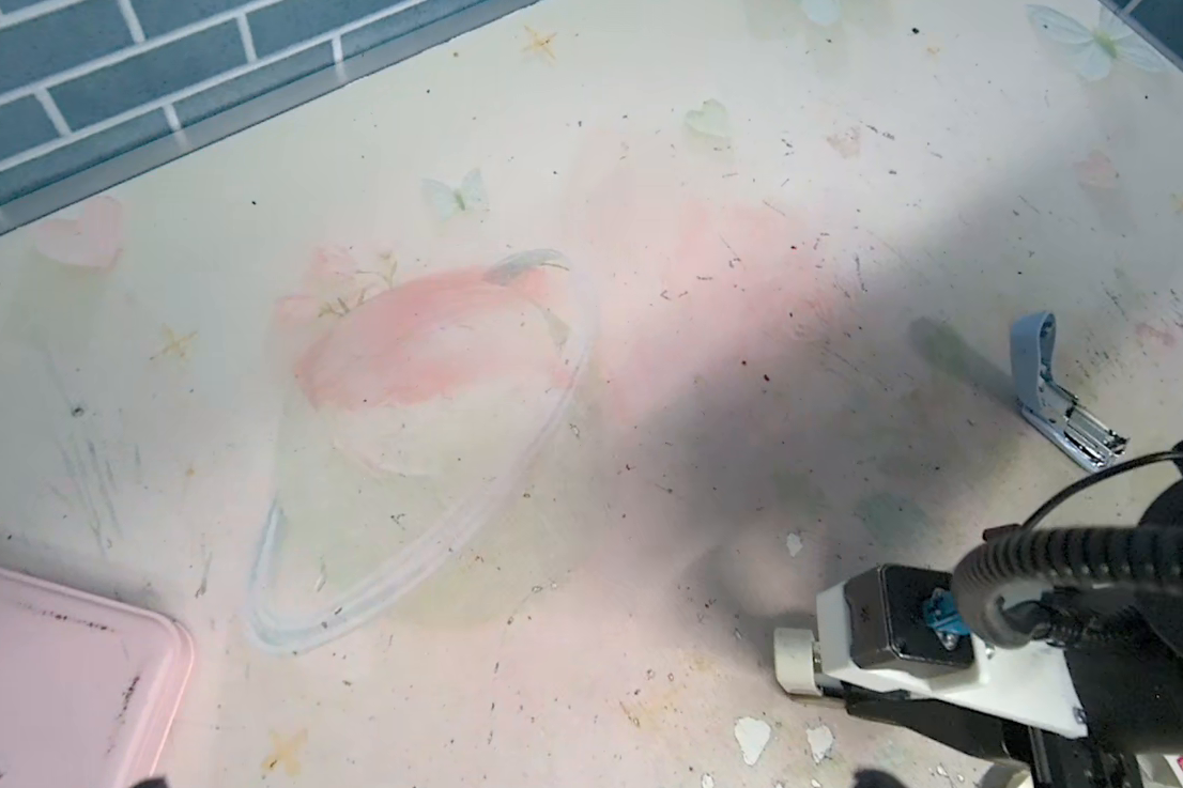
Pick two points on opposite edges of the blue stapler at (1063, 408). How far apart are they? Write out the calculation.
True span ~ 10.2 cm
Opposite edges: (1013, 324), (1099, 468)
Span in the image = sqrt((1099 - 1013)**2 + (468 - 324)**2) = 168 px
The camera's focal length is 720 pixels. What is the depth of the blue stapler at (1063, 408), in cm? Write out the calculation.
Depth = focal length * true span / span in the image = 720 * 10.2 / 168 = 43.7 cm
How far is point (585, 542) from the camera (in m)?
0.396
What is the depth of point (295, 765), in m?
0.344
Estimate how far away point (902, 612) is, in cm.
23.5
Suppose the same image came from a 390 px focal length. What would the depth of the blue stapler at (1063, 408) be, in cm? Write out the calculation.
Depth = focal length * true span / span in the image = 390 * 10.2 / 168 = 23.7 cm
